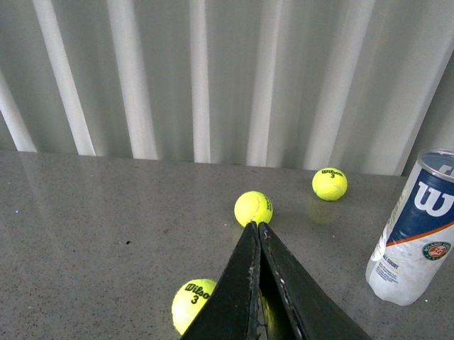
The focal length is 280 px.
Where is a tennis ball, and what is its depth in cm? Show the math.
Location: (254, 208)
Opposite edges: (234, 211), (272, 204)
Apparent size = sqrt((272 - 234)**2 + (211 - 204)**2) = 39 px
Real size ~ 6.5 cm
Depth = focal length * real size / apparent size = 280 * 6.5 / 39 = 46.7 cm
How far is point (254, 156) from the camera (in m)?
0.688
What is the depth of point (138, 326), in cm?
33.9
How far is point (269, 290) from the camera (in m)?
0.078
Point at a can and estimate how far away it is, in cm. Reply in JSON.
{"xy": [416, 229], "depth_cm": 31.8}
